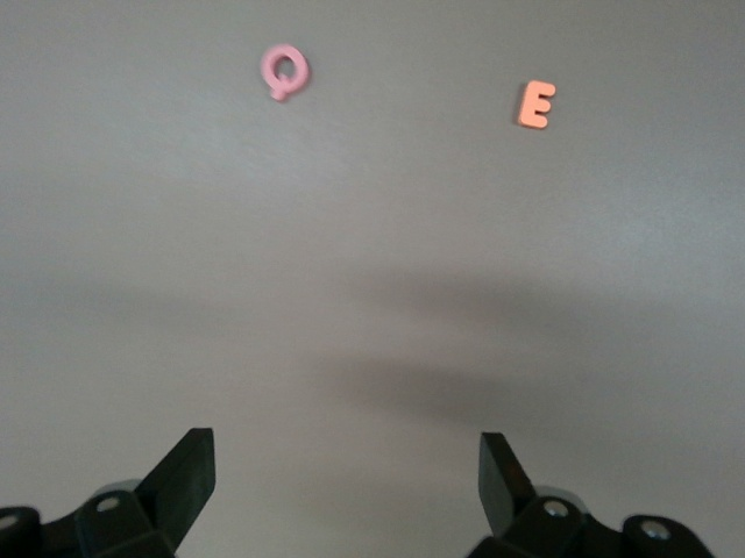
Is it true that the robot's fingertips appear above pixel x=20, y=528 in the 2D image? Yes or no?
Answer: yes
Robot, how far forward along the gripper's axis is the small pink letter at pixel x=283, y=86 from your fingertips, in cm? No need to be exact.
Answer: about 19 cm
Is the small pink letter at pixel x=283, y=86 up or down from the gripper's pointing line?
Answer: up
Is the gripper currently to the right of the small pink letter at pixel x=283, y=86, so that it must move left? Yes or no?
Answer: yes
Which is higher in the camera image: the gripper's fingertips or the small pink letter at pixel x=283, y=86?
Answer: the small pink letter at pixel x=283, y=86
